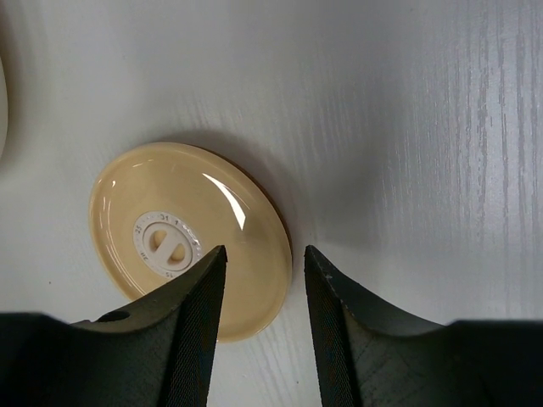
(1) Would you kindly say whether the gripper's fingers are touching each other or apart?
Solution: Apart, with a gap between them
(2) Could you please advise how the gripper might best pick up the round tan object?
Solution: Grip it gently by its rim, with one finger on either side of the edge.
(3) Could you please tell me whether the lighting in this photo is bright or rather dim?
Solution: Rather dim
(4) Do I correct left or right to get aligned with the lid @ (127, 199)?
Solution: Left
